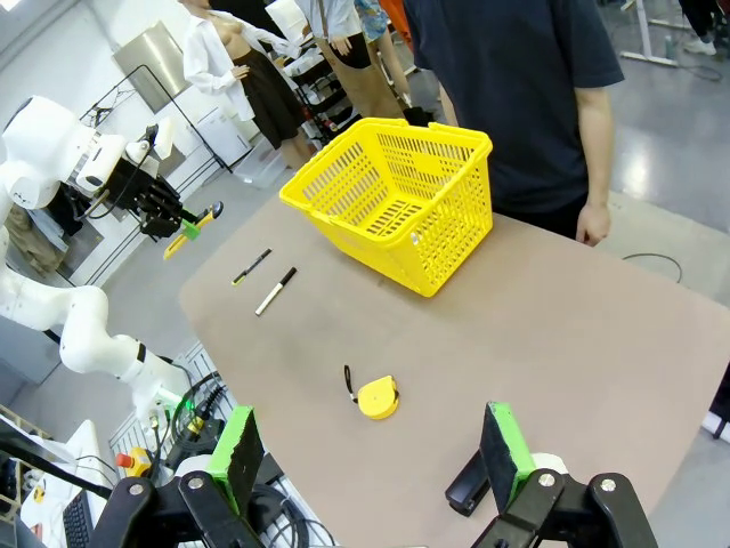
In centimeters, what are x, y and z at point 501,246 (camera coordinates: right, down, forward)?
(24.1, -6.4, 70.2)

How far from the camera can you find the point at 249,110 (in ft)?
6.922

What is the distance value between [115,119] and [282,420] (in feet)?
13.961

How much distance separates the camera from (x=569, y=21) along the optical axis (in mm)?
527

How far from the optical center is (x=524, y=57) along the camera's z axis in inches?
23.85

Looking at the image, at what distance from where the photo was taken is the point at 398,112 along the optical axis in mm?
2229

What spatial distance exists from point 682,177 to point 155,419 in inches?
97.37

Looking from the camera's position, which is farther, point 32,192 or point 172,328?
point 172,328

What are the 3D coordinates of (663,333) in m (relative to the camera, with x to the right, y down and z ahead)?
(0.416, 0.072, 0.468)

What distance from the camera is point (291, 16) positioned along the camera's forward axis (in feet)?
7.874

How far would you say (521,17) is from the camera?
0.551 metres

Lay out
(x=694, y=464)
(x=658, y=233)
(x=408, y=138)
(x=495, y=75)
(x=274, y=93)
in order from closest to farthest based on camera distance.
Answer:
(x=495, y=75)
(x=408, y=138)
(x=694, y=464)
(x=658, y=233)
(x=274, y=93)

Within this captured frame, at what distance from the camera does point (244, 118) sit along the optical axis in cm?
213.4

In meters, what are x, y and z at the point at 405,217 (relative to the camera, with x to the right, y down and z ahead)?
(0.085, -0.136, 0.861)

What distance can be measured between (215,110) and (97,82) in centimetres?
136.9

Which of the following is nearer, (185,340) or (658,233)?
(658,233)

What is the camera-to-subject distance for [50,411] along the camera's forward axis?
3.067 meters

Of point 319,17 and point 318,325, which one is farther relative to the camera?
point 319,17

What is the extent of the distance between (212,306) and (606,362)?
881 mm

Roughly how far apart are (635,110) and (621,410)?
2495 millimetres

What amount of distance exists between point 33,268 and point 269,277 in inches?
159.88

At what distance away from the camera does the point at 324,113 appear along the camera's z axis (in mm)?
3097

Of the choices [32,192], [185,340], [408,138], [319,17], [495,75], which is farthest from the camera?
[185,340]
